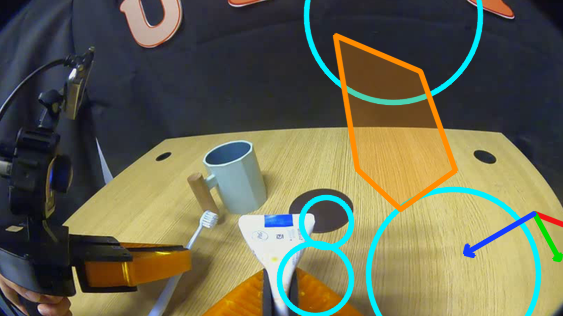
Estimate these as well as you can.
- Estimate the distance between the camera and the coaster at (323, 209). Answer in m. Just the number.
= 0.306
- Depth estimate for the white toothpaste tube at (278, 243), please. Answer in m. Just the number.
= 0.131
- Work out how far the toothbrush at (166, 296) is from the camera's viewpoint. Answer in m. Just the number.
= 0.177
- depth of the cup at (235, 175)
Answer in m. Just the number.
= 0.302
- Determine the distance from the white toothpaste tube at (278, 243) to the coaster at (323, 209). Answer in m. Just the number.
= 0.187
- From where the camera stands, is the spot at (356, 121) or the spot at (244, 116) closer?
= spot at (356, 121)
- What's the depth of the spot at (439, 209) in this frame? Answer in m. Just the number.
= 0.251
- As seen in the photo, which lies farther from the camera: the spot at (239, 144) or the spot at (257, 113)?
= spot at (257, 113)
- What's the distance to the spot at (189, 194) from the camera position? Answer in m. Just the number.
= 0.409
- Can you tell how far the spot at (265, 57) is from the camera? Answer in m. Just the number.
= 0.477
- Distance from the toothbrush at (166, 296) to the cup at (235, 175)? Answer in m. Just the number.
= 0.204
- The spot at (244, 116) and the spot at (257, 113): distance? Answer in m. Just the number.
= 0.043
